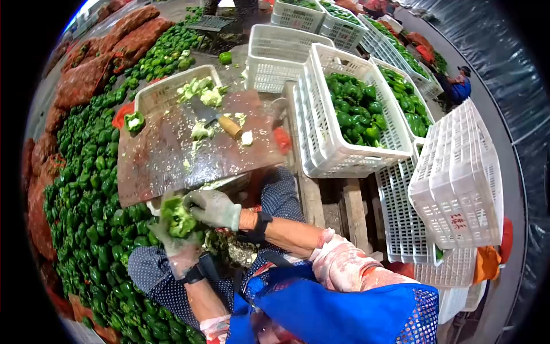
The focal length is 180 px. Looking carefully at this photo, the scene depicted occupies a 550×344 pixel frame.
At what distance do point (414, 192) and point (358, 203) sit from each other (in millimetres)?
291

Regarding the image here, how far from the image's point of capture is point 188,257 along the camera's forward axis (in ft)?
0.99

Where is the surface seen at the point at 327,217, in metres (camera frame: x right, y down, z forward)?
(0.187, 0.201, 0.861)

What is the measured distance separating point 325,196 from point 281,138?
1.175 ft

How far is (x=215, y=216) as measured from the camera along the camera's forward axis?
0.995ft

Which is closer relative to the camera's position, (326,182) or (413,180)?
(413,180)

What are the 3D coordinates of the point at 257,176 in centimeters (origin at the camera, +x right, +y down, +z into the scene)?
(-12.8, -0.7, 67.8)

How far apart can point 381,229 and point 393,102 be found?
66.6 centimetres

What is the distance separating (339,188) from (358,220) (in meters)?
0.20

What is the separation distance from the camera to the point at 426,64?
199.0 centimetres

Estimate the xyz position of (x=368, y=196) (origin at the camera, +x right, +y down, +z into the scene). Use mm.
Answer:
(443, 105, 927)

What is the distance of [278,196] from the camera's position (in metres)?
0.56

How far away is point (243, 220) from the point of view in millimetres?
320

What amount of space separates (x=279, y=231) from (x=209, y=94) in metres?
0.46

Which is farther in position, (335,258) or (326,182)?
(326,182)

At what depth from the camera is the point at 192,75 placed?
1.790 ft

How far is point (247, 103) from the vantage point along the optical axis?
1.746 feet

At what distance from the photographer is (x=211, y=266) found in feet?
1.06

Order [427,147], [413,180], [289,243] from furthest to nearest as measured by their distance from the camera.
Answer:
[427,147]
[413,180]
[289,243]

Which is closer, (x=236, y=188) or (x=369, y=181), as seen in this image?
(x=236, y=188)

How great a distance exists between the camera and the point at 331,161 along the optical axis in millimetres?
546

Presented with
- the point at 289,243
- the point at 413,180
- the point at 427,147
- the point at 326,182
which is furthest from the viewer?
the point at 326,182

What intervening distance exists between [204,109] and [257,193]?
392mm
